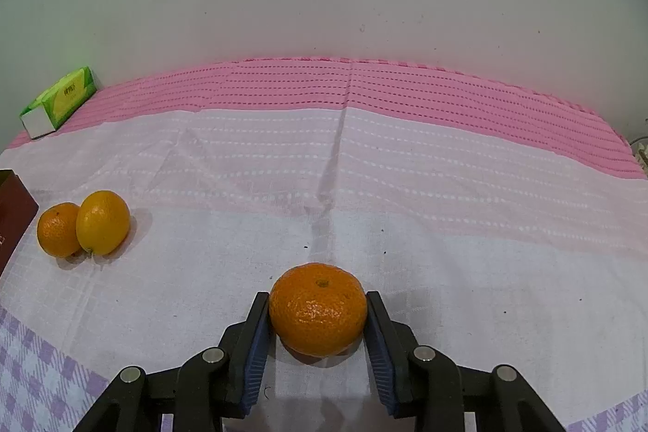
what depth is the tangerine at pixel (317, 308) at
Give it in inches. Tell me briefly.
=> The tangerine at pixel (317, 308) lies at roughly 3.7 in from the camera.
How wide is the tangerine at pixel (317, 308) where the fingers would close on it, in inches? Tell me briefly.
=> From the image, the width of the tangerine at pixel (317, 308) is estimated at 1.4 in.
